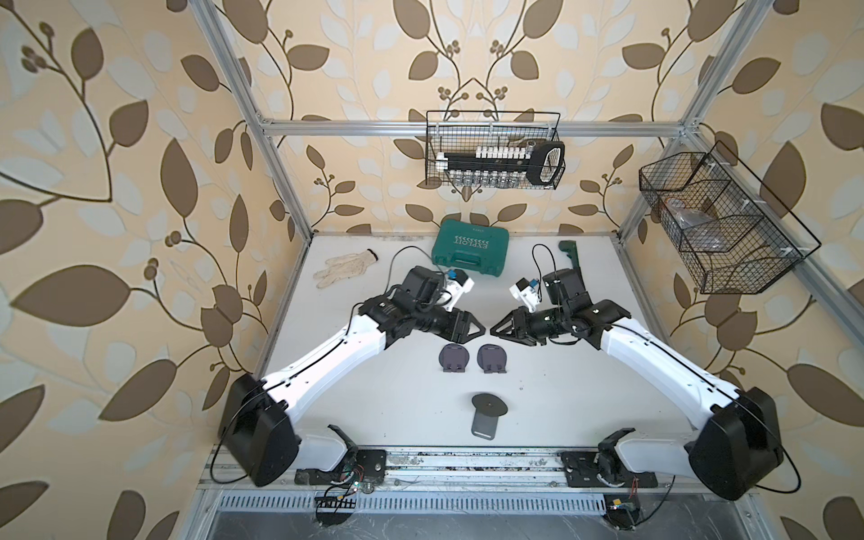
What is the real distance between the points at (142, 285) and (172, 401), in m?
0.241
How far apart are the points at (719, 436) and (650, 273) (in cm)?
85.3
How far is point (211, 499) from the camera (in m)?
0.718
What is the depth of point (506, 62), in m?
0.813
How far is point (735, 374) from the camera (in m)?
0.796
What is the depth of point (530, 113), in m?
0.917
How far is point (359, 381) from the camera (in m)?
1.169
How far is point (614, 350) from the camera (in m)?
0.550
